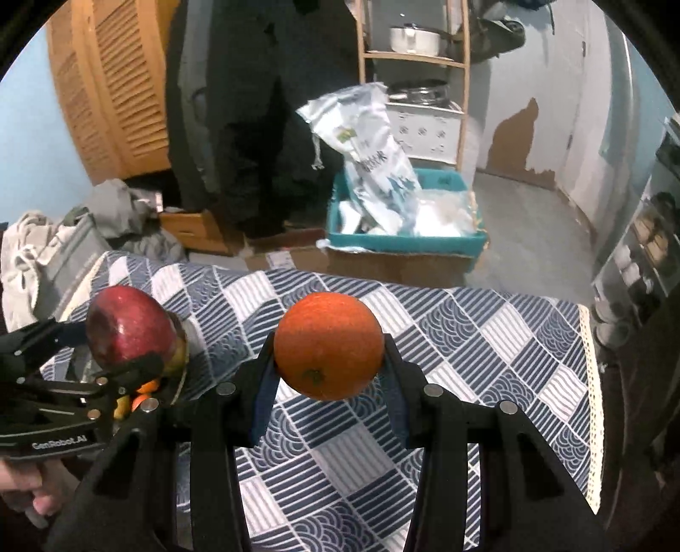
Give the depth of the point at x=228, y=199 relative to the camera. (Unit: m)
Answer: About 0.609 metres.
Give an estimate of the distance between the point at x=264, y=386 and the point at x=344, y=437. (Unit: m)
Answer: About 0.259 metres.
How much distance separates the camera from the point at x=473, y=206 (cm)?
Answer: About 44.9 centimetres.
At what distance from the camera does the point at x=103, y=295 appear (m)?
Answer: About 0.131 metres.
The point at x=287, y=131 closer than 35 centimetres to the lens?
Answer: No.
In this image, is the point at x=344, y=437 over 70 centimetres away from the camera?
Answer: No.
